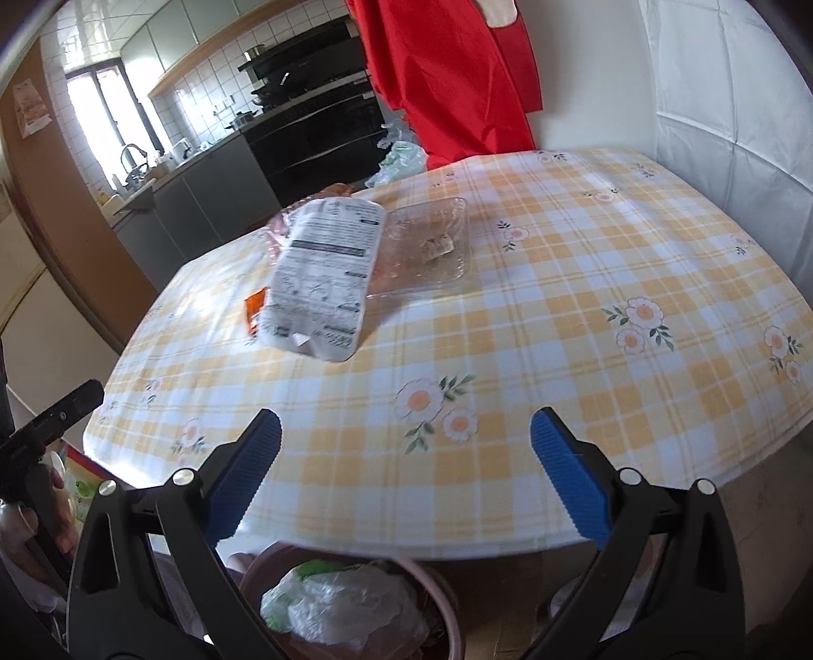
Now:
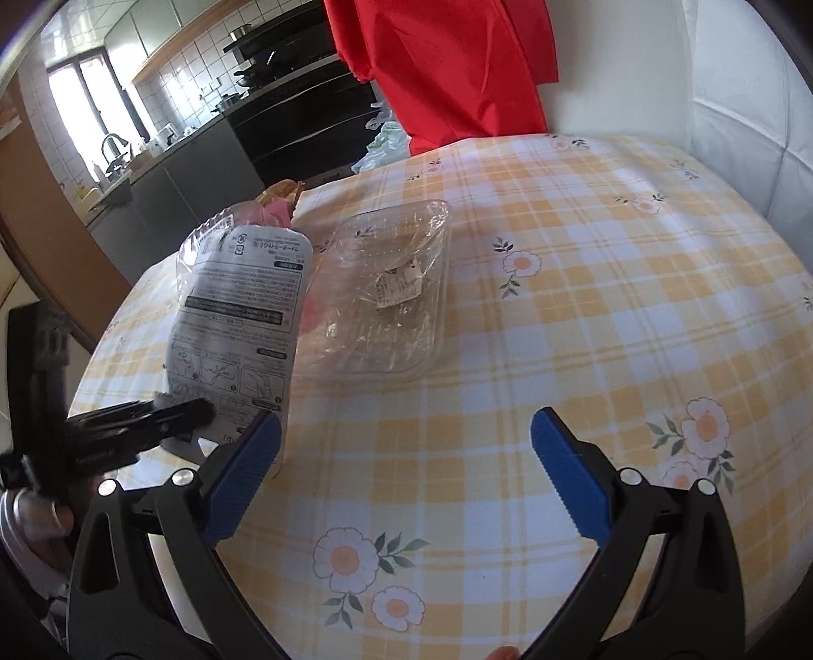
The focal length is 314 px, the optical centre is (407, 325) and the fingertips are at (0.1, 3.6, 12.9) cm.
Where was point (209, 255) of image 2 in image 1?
[311, 214]
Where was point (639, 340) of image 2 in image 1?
[593, 269]
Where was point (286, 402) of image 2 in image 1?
[363, 307]
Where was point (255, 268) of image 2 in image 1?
[347, 223]
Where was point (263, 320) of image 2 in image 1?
[351, 254]
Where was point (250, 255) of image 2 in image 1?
[343, 214]
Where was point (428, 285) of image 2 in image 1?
[457, 245]
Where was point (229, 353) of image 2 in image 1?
[324, 276]
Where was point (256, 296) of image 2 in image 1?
[346, 239]
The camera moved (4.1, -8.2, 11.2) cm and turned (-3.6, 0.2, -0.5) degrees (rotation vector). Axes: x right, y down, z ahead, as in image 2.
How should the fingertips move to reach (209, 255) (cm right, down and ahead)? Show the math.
In image 1: (311, 214)
Lens distortion: too large to triangulate
Depth ≈ 18.5 cm
Right of the camera ≈ -14.0 cm
Down from the camera ≈ -4.9 cm
Offset = (right, down, depth) - fingertips = (-14.0, -4.9, 18.5) - (0.1, 3.6, 12.9) = (-14.1, -8.5, 5.6) cm
If I closed now, would that point be between the fingertips? no
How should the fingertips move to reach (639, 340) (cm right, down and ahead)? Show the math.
In image 1: (593, 269)
Lens distortion: too large to triangulate
Depth ≈ 15.8 cm
Right of the camera ≈ 14.6 cm
Down from the camera ≈ 0.9 cm
Offset = (right, down, depth) - fingertips = (14.6, 0.9, 15.8) - (0.1, 3.6, 12.9) = (14.5, -2.7, 2.9) cm
If I closed now, would that point be between the fingertips? no
